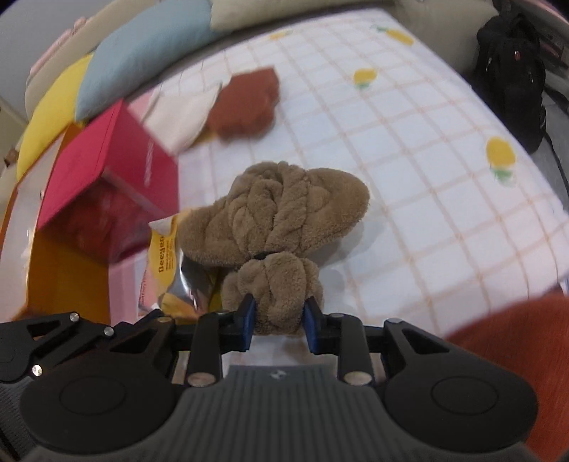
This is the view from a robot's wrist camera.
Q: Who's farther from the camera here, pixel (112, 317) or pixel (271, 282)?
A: Pixel (112, 317)
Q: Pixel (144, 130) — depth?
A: Approximately 10 inches
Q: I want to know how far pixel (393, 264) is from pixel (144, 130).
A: Approximately 11 inches
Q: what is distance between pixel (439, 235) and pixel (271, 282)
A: Approximately 6 inches
